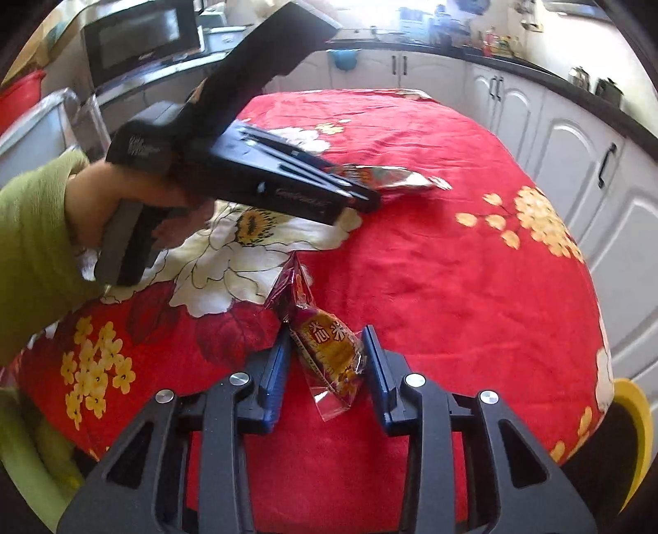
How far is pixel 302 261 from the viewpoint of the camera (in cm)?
16.0

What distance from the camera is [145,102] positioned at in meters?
0.791

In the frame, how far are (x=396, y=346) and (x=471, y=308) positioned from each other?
53 mm

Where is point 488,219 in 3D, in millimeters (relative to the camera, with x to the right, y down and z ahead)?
(132, -41, 172)

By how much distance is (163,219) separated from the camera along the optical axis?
0.402ft

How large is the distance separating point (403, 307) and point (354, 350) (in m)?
0.041

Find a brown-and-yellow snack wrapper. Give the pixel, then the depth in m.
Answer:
(329,349), 0.109 m

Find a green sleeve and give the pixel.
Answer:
(29, 246)

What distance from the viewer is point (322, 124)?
0.324 metres

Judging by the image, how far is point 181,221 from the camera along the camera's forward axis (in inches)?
5.18

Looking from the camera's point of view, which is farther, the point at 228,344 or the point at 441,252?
the point at 441,252

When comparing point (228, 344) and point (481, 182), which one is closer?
point (228, 344)

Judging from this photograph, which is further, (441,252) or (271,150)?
(441,252)

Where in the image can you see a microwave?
[139, 37]

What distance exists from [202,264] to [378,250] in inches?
4.80

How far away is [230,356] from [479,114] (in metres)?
1.510

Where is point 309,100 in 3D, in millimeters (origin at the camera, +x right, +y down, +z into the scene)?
(-38, -358, 444)

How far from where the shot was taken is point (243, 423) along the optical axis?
6.4 cm

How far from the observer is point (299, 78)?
1.218m

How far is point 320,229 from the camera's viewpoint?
0.582 feet
